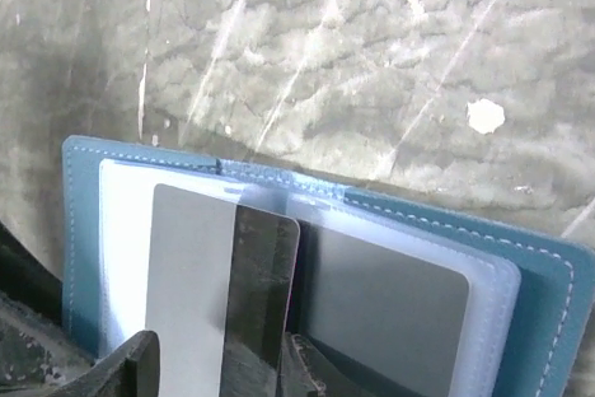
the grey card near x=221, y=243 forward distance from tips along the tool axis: 2.1 cm
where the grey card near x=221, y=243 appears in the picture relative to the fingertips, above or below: above
